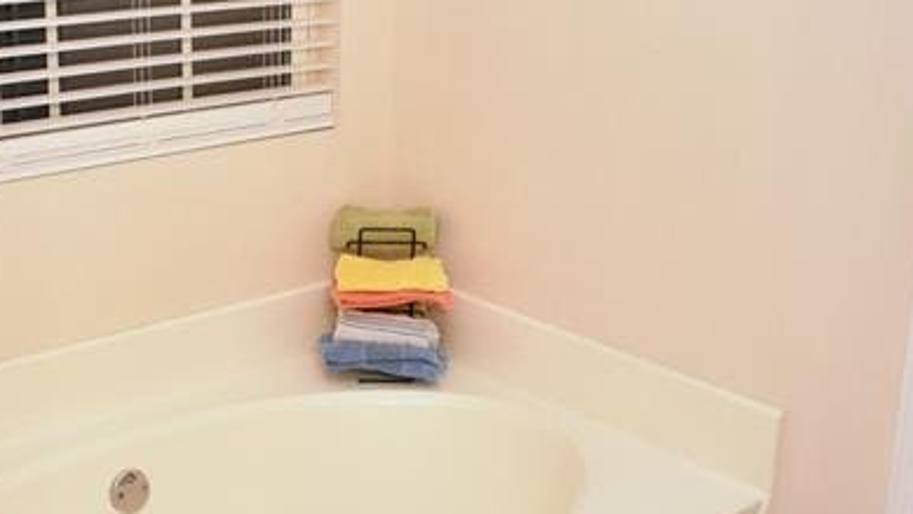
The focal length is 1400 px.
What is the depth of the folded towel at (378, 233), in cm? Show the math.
Edges: (329, 230), (439, 230)
Physical size ~ 23.9 cm
Apparent size = 439 - 329 = 110 px
Depth = focal length * physical size / apparent size = 1400 * 23.9 / 110 = 304.2 cm
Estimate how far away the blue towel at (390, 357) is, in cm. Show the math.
Edges: (320, 356), (444, 369)
Physical size ~ 25.8 cm
Apparent size = sqrt((444 - 320)**2 + (369 - 356)**2) = 125 px
Depth = focal length * physical size / apparent size = 1400 * 25.8 / 125 = 289.0 cm
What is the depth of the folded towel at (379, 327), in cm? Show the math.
Edges: (333, 324), (440, 333)
Physical size ~ 22.3 cm
Apparent size = sqrt((440 - 333)**2 + (333 - 324)**2) = 107 px
Depth = focal length * physical size / apparent size = 1400 * 22.3 / 107 = 291.8 cm
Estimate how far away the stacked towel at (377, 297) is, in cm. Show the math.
Edges: (387, 209), (387, 384)
Physical size ~ 36.8 cm
Apparent size = 384 - 209 = 175 px
Depth = focal length * physical size / apparent size = 1400 * 36.8 / 175 = 294.4 cm
